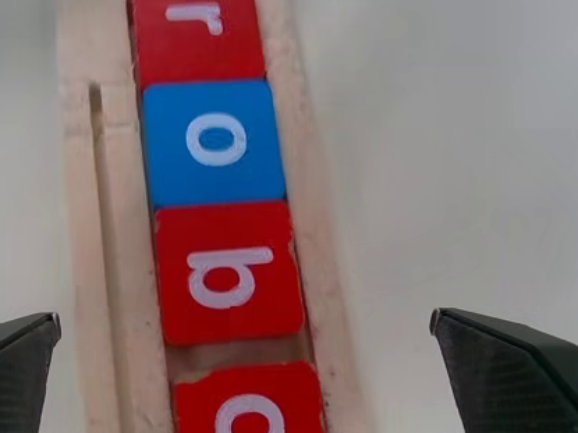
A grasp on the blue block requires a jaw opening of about 32 mm.
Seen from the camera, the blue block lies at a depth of 133 mm.
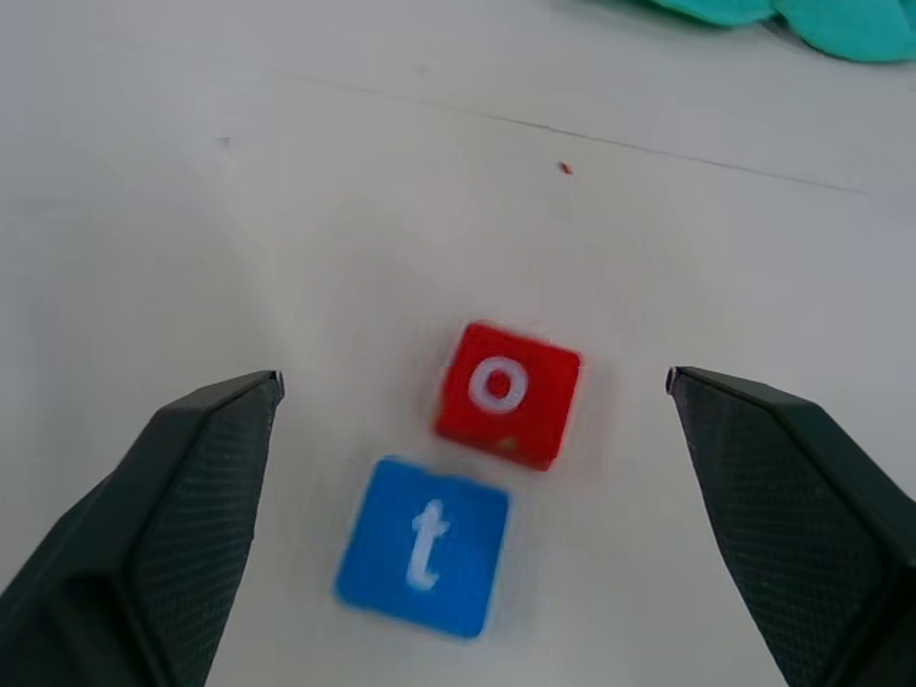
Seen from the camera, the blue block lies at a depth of 125 mm.
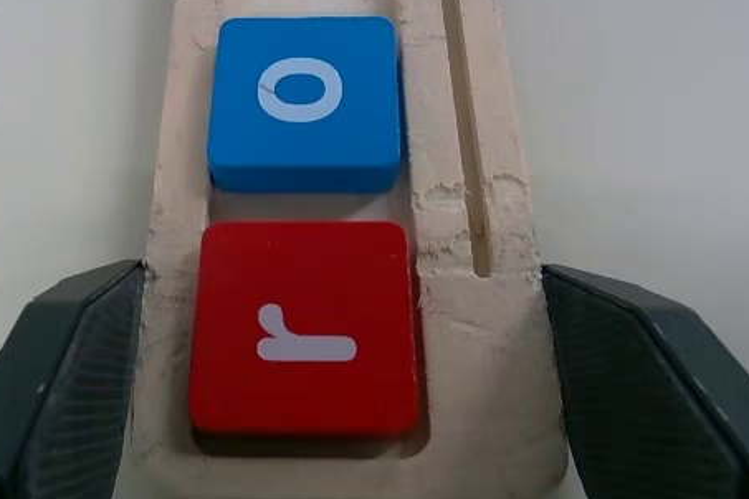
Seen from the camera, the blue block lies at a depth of 104 mm.
